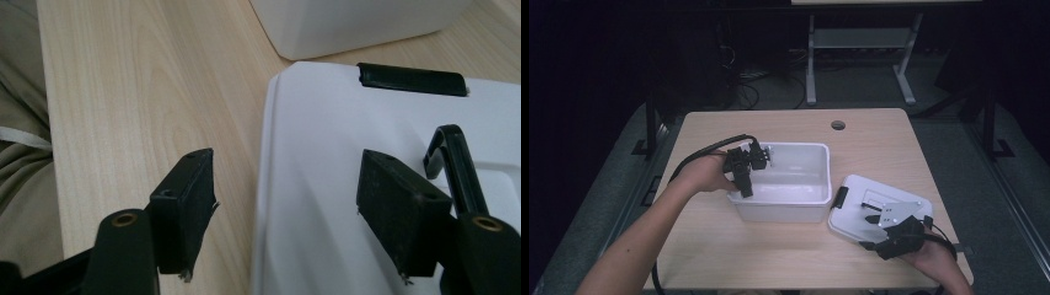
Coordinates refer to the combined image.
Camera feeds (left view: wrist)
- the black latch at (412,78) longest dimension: 6.6 cm
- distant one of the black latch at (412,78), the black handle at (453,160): the black latch
